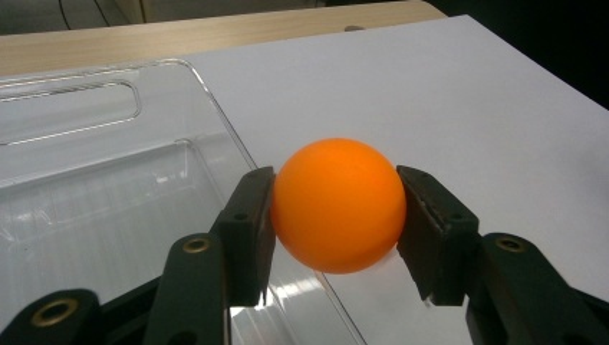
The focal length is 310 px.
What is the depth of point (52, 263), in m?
0.186
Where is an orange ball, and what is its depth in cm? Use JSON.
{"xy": [339, 197], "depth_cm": 7.0}
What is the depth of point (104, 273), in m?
0.189
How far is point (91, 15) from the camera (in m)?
1.165
